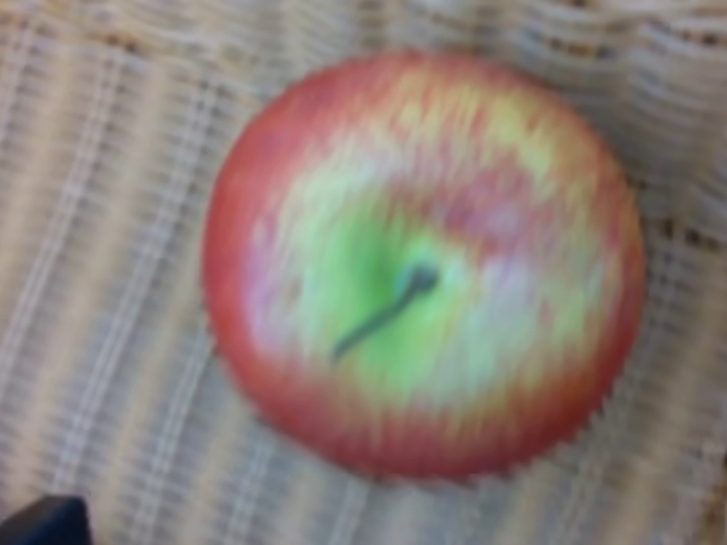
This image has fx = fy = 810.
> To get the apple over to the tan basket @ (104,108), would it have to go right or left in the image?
left
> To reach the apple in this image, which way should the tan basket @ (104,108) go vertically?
down
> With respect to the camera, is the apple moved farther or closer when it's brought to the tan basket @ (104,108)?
farther
